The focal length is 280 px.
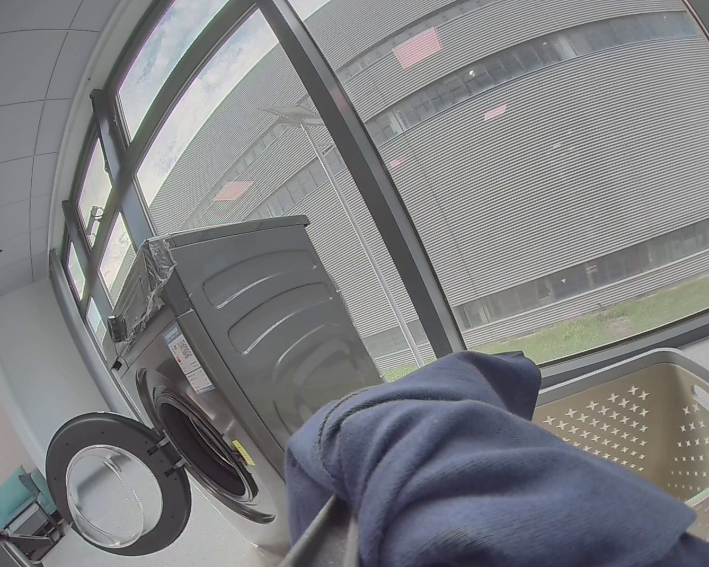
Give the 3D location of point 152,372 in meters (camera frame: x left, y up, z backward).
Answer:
(0.424, -0.168, -0.481)

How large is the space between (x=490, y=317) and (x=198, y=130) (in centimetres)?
164.9

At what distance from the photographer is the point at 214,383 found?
1.154 feet

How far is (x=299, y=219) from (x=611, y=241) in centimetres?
97.7

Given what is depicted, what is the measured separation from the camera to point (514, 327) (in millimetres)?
905

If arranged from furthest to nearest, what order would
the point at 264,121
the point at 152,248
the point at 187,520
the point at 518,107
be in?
the point at 264,121
the point at 518,107
the point at 187,520
the point at 152,248

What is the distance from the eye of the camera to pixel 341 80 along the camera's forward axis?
93.9cm

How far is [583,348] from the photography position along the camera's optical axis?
2.629ft

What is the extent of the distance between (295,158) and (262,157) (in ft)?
0.599

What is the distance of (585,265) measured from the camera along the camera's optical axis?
0.753 metres

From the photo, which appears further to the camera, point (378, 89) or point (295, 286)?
point (378, 89)

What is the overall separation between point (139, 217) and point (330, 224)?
57.26 inches

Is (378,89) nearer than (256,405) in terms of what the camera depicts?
No

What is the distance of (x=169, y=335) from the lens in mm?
367

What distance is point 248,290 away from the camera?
46.2 centimetres

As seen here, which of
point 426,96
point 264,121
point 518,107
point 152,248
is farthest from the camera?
point 264,121

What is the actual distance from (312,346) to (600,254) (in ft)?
3.124

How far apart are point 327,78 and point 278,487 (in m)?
1.133

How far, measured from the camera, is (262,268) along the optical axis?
19.93 inches

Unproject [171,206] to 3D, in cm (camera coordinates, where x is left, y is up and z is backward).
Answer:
(110.4, 49.8, -150.4)

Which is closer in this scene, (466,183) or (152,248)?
(152,248)

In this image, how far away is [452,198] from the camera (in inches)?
35.38

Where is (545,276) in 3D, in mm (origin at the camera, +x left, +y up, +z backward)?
(-652, 43, -822)
